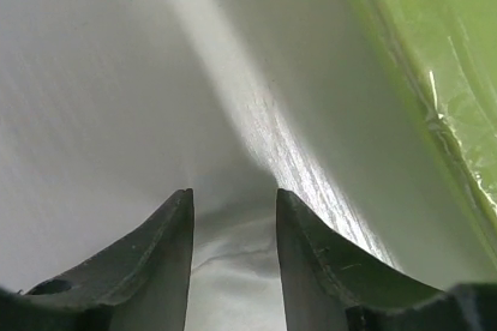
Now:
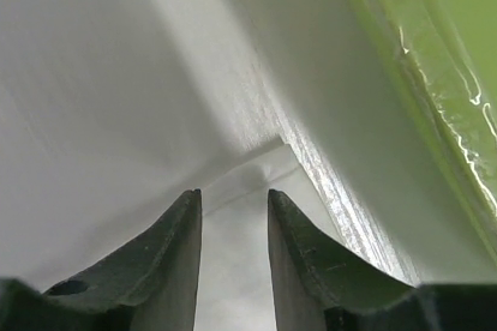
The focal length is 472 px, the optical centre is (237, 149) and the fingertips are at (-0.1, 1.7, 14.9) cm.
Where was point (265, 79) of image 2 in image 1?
[279, 117]
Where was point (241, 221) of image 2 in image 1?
[245, 269]
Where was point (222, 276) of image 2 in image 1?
[225, 326]
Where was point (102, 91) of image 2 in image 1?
[108, 131]
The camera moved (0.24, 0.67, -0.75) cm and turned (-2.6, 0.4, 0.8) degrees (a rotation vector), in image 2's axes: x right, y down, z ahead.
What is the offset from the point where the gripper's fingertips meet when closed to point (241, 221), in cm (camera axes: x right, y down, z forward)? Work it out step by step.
In image 1: (245, 269)
Lens distortion: small
Without the rotation = (245, 269) rotated by (2.6, -0.4, -0.8) degrees = (243, 246)
Shift in y = 246 - 221 = 25 px
Pixels from centre = 246 - 149 = 97 px
Depth = (focal length * move down - pixels from centre * move ahead) / shift = (472 * 0.67 - 97 * (-0.75)) / 25 = (316.24 - (-72.75)) / 25 = 388.99 / 25 = 15.6 cm
Right of the camera = (x - centre x) * depth / focal length = (241 - 237) * 15.6 / 472 = 0.1 cm
Down from the camera = (y - centre y) * depth / focal length = (221 - 149) * 15.6 / 472 = 2.4 cm
From the fingertips = (right, down, depth) - fingertips = (0.1, 2.4, 15.6) - (-0.1, 1.7, 14.9) = (0.2, 0.7, 0.7) cm
Between the fingers? yes
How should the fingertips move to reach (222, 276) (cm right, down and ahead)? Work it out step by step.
In image 1: (225, 326)
Lens distortion: small
Without the rotation = (225, 326) rotated by (2.6, -0.4, -0.8) degrees = (224, 302)
Shift in y = 302 - 276 = 26 px
Pixels from centre = 302 - 149 = 153 px
Depth = (focal length * move down - pixels from centre * move ahead) / shift = (472 * 0.67 - 153 * (-0.75)) / 26 = (316.24 - (-114.75)) / 26 = 430.99 / 26 = 16.6 cm
Right of the camera = (x - centre x) * depth / focal length = (222 - 237) * 16.6 / 472 = -0.5 cm
Down from the camera = (y - centre y) * depth / focal length = (276 - 149) * 16.6 / 472 = 4.5 cm
From the fingertips = (right, down, depth) - fingertips = (-0.5, 4.5, 16.6) - (-0.1, 1.7, 14.9) = (-0.4, 2.8, 1.7) cm
Between the fingers? no
